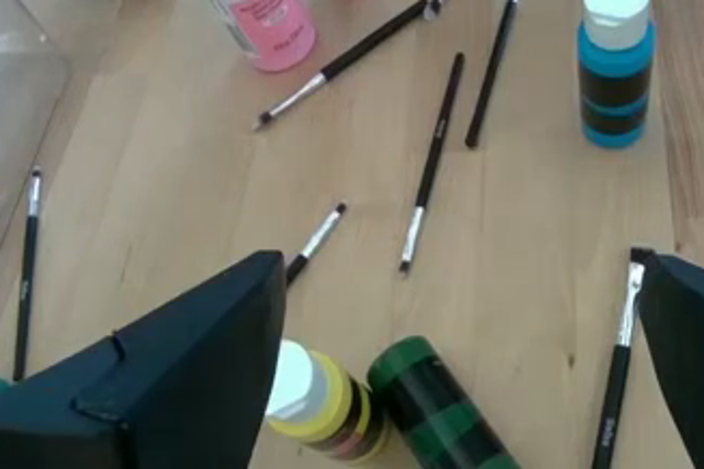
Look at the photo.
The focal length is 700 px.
* **side shift to align with the small yellow bottle near (326, 414) (cm):** left: 3.6
* **the small yellow bottle near (326, 414) forward distance from tips along the tool axis (cm):** 11.3
